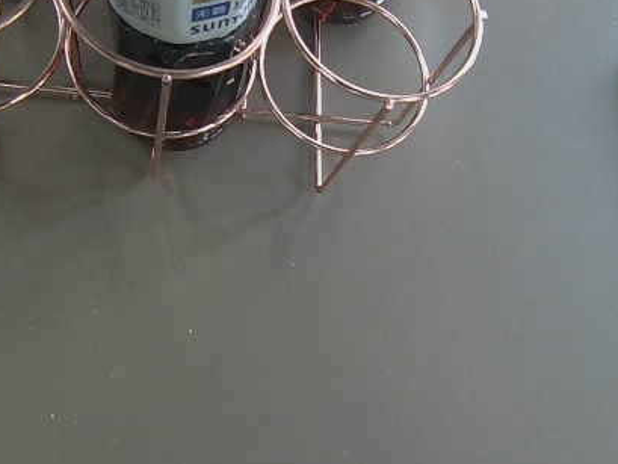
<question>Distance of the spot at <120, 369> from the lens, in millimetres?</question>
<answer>335 millimetres</answer>
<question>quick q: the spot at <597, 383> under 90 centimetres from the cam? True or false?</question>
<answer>true</answer>
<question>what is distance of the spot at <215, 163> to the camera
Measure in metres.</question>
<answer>0.37 metres</answer>
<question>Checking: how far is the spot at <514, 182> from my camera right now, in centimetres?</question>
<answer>42 centimetres</answer>
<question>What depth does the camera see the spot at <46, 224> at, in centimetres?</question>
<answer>34 centimetres</answer>
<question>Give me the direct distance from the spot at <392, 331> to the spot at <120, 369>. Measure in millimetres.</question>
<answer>141 millimetres</answer>
